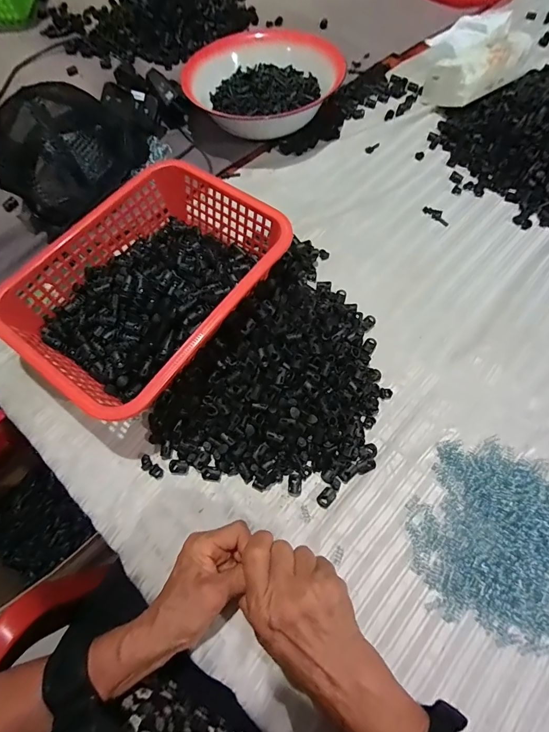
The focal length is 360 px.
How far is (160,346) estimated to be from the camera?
0.41 metres

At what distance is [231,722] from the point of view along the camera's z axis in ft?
1.03

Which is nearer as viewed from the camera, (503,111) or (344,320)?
(344,320)

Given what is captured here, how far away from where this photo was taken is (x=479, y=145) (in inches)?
23.24

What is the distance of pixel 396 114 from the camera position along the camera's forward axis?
647 mm

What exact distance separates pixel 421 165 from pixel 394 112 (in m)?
0.13

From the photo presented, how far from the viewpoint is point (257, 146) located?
0.60 meters

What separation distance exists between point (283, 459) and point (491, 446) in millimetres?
228

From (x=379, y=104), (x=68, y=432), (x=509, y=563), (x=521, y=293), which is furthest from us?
(x=379, y=104)

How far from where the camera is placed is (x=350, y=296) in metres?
0.48

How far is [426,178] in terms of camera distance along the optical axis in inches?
22.99

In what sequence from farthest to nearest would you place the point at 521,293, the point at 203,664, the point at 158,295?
the point at 521,293 → the point at 158,295 → the point at 203,664

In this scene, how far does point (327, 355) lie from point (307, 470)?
0.13 m

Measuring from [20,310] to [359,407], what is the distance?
0.40 meters

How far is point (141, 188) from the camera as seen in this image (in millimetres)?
453

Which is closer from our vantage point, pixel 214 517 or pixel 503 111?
pixel 214 517

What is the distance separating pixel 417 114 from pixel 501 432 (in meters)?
0.56

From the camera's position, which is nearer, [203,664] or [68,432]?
[203,664]

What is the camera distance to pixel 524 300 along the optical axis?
48.8 centimetres

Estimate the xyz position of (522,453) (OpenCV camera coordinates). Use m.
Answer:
(0.270, 0.096, 0.401)

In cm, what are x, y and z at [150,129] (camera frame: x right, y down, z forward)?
(-20.3, -38.5, 59.7)

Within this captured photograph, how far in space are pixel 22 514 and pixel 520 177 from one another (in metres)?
1.07

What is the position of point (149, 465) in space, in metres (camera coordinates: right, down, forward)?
(-0.134, 0.107, 0.383)
